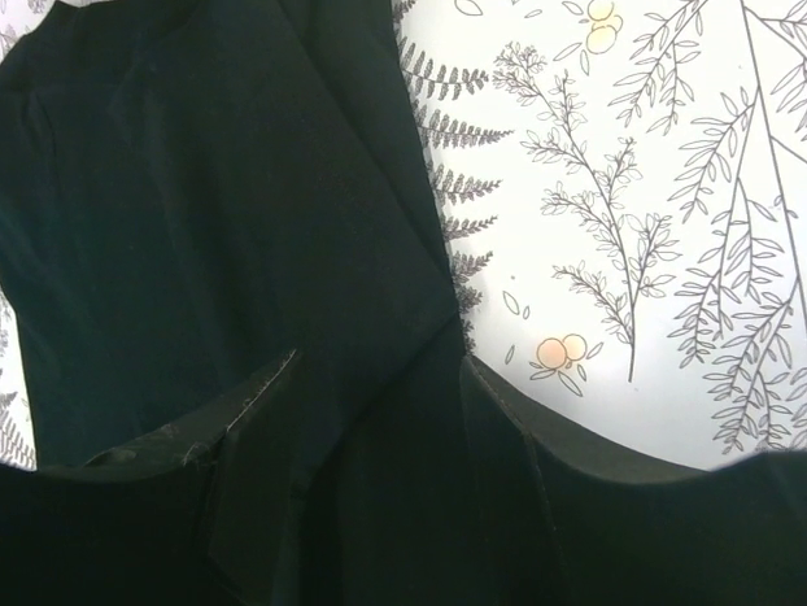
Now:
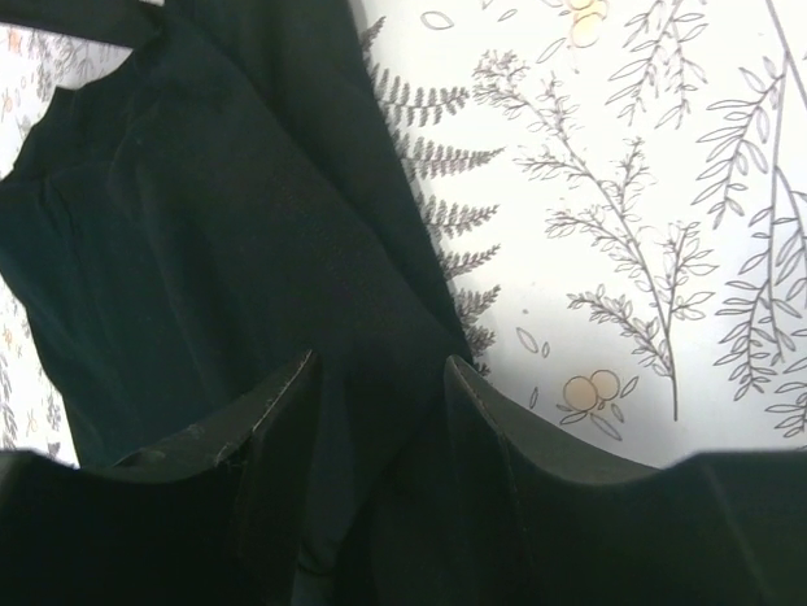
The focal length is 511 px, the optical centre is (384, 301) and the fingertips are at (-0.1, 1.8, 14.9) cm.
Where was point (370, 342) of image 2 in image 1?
[371, 286]
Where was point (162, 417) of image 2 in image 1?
[133, 348]
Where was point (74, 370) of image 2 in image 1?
[37, 293]
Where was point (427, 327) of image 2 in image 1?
[428, 278]
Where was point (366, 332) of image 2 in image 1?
[368, 277]
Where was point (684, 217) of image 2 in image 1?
[660, 210]
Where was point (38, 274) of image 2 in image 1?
[9, 189]
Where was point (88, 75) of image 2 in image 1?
out of view
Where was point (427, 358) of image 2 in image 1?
[423, 309]
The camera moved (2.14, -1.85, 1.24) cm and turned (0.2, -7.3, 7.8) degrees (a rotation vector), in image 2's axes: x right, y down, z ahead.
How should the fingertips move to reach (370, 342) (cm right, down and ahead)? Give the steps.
Same point in image 1: (371, 286)
Lens distortion: small
Without the rotation = (371, 286) rotated by (-0.2, 7.3, -7.8) degrees = (434, 285)
Shift in x = 434 - 370 = 64 px
Pixels from centre = 434 - 384 = 50 px
Depth = (focal length · move right - pixels from centre · move ahead) / shift = (511 · 2.14 - 50 · 1.24) / 64 = (1093.54 - 62) / 64 = 1031.54 / 64 = 16.1 cm
Right of the camera = (x - centre x) · depth / focal length = (370 - 384) · 16.1 / 511 = -0.4 cm
Down from the camera = (y - centre y) · depth / focal length = (342 - 301) · 16.1 / 511 = 1.3 cm
Offset = (right, down, depth) - fingertips = (-0.4, 1.3, 16.1) - (-0.1, 1.8, 14.9) = (-0.3, -0.5, 1.2) cm
If I closed now, would that point be between the fingertips? maybe
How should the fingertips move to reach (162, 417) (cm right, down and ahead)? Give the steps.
Same point in image 1: (133, 348)
Lens distortion: small
Without the rotation = (133, 348) rotated by (-0.2, 7.3, -7.8) degrees = (217, 375)
Shift in x = 217 - 162 = 55 px
Pixels from centre = 217 - 384 = -167 px
Depth = (focal length · move right - pixels from centre · move ahead) / shift = (511 · 2.14 - (-167) · 1.24) / 55 = (1093.54 - (-207.08)) / 55 = 1300.62 / 55 = 23.6 cm
Right of the camera = (x - centre x) · depth / focal length = (162 - 384) · 23.6 / 511 = -10.3 cm
Down from the camera = (y - centre y) · depth / focal length = (417 - 301) · 23.6 / 511 = 5.4 cm
Offset = (right, down, depth) - fingertips = (-10.3, 5.4, 23.6) - (-0.1, 1.8, 14.9) = (-10.2, 3.6, 8.7) cm
If I closed now, would that point be between the fingertips? no
